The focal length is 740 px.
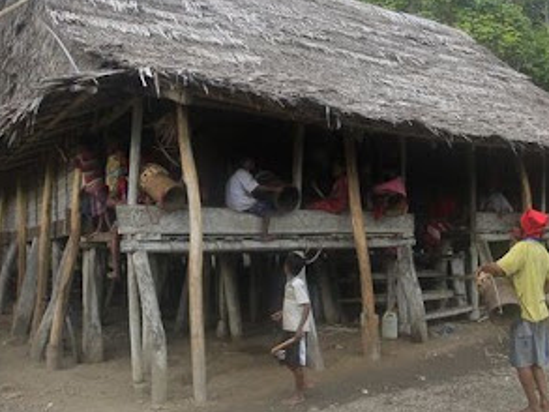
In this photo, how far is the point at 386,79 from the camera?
974 centimetres

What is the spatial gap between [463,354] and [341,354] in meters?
1.35

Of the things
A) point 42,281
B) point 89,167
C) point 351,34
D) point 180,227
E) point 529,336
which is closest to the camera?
point 529,336

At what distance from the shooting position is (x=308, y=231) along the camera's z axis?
7567 mm

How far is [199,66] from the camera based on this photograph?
6396mm

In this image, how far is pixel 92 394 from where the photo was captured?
23.0ft

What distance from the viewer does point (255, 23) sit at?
955cm

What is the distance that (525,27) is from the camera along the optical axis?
23333 mm

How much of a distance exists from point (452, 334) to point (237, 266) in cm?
297

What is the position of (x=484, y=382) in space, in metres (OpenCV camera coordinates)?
(1.97, 1.65, 6.97)

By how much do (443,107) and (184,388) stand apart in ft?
15.1

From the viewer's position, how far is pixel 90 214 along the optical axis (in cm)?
836

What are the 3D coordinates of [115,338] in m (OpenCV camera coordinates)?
(-2.03, 1.68, 9.60)

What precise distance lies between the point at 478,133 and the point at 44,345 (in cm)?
551

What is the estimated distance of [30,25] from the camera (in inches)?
371

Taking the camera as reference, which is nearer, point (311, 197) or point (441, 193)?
point (311, 197)

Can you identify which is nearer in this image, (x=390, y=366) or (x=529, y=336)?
(x=529, y=336)

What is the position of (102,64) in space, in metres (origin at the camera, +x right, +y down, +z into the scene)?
(-1.44, -1.19, 6.13)

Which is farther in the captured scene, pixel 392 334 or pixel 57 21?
pixel 392 334

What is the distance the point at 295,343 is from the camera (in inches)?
243

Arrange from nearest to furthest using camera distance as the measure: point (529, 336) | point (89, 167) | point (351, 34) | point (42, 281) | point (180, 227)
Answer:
1. point (529, 336)
2. point (180, 227)
3. point (89, 167)
4. point (42, 281)
5. point (351, 34)

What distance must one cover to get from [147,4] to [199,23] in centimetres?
66

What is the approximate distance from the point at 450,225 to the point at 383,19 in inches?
197
